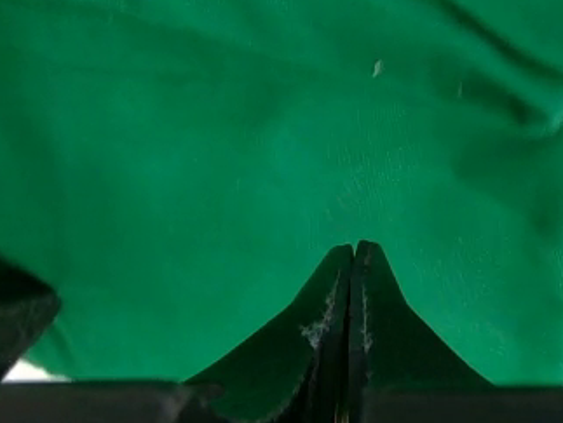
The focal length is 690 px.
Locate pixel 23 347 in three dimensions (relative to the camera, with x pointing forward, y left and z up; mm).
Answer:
(245, 84, -45)

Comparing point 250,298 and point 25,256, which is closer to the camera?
point 250,298

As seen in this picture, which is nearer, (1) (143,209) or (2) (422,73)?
(2) (422,73)

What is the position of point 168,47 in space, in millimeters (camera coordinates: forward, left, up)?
(158, 25, 37)

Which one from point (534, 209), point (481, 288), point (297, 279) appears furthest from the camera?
point (297, 279)

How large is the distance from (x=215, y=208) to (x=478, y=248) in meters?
0.071

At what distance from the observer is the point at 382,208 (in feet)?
0.551

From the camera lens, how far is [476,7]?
10.7 cm

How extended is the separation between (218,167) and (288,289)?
0.142 ft

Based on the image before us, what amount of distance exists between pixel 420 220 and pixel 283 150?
0.123 feet

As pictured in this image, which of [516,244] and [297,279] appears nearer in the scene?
[516,244]

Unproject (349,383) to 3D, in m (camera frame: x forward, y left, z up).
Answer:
(0.081, -0.008, -0.020)

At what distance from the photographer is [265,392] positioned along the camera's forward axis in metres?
0.077

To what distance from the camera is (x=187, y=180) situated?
7.38 inches

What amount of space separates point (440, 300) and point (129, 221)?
92 millimetres

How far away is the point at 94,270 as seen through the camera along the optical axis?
230 mm

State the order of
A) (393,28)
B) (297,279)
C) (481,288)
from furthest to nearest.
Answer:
(297,279) → (481,288) → (393,28)

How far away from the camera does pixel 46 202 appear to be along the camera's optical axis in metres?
0.213

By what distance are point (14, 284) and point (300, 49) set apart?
0.492ft

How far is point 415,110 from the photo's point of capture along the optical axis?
0.147 metres

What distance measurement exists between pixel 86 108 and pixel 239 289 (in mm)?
68

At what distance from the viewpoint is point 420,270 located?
17.7 cm

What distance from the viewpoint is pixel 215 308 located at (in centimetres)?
22.0
